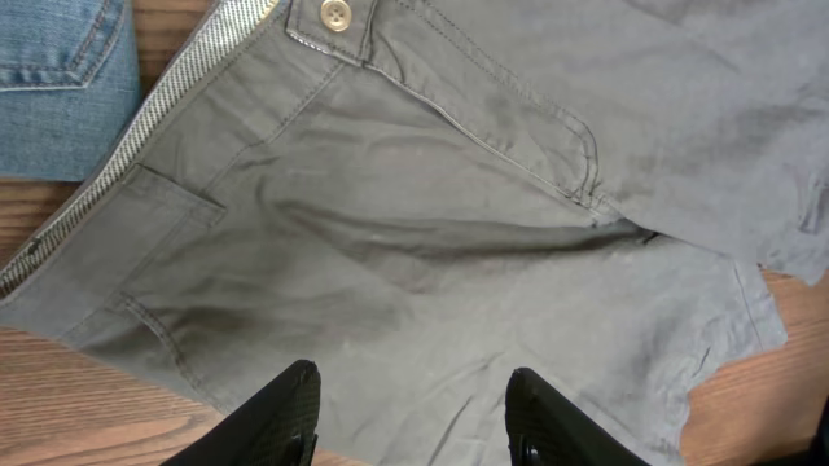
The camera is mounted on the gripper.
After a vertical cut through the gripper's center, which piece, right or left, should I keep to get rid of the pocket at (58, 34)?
right
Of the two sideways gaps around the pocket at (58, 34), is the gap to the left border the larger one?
no
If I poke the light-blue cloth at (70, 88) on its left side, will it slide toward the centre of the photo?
yes
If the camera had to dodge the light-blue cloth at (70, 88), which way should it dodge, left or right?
right
